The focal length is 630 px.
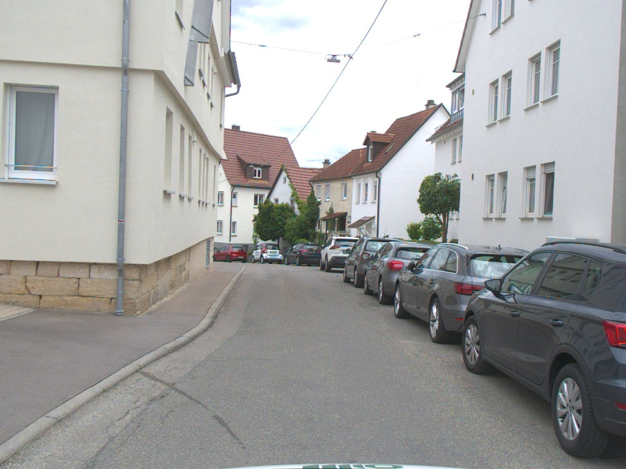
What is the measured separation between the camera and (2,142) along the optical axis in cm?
994

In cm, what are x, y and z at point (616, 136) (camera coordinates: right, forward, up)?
(592, 1224, 183)

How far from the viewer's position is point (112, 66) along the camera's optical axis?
32.9 ft

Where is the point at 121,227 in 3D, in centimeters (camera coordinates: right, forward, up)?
(-302, 1003, 11)

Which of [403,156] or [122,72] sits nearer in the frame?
[122,72]

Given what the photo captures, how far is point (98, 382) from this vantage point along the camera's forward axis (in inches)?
243

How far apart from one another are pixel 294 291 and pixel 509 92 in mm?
8488

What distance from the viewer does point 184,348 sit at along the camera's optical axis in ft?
27.6

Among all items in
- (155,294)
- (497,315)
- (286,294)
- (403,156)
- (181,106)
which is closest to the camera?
(497,315)

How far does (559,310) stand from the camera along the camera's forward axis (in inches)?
205

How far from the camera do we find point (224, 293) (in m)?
14.9

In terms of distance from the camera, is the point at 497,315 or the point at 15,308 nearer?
the point at 497,315

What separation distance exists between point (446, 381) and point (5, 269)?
723cm

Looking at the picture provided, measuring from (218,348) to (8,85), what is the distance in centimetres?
528

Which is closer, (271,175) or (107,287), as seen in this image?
(107,287)

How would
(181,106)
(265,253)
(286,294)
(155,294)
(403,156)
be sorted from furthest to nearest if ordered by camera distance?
(265,253) > (403,156) > (286,294) > (181,106) > (155,294)

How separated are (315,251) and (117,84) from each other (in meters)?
30.7

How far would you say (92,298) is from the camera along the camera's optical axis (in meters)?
10.3

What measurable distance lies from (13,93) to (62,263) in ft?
8.82

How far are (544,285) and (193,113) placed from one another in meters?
10.2

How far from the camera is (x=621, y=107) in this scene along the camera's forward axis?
12186mm

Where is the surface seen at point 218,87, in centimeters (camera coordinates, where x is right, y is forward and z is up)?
(-330, 2212, 491)

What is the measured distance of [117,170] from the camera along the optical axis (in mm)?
10099
